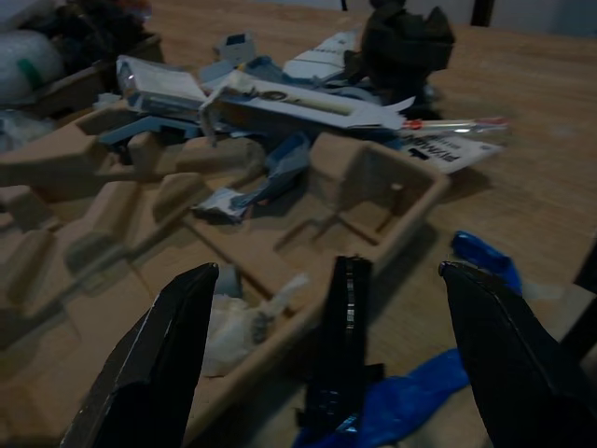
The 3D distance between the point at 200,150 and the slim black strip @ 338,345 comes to 18.6 cm.
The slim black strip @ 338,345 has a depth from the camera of 15.1 cm.
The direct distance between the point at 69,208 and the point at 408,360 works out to 26.0 cm.
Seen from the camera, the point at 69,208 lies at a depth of 28.1 cm.
